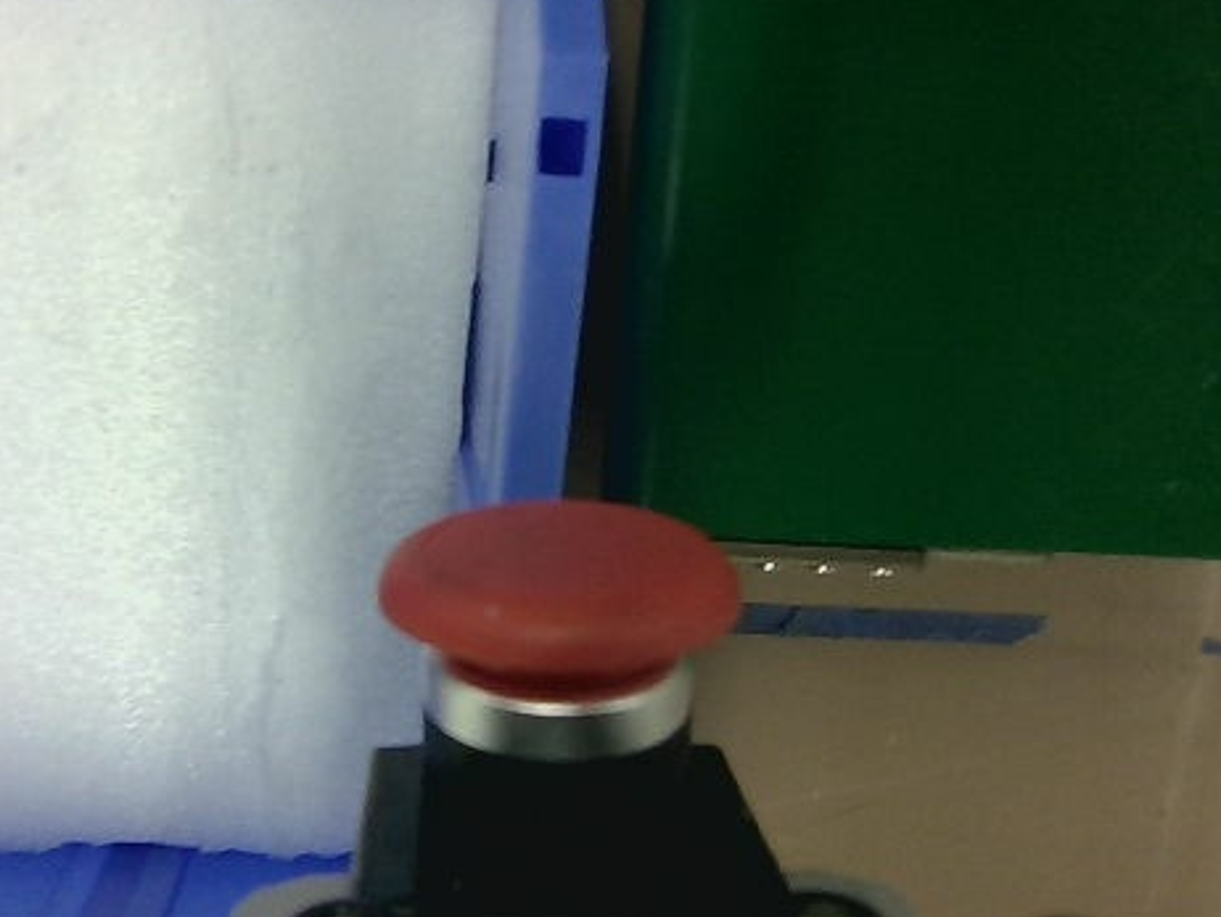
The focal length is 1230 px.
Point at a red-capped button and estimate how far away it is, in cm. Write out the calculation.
Pixel: (566, 601)
Endpoints: (381, 598), (738, 598)
Span in pixels = 738 - 381 = 357 px
Actual span ~ 4.0 cm
Depth = focal length * actual span / span in pixels = 1230 * 4.0 / 357 = 13.8 cm
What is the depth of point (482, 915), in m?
0.124
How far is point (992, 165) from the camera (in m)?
0.304
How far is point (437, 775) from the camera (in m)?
0.137
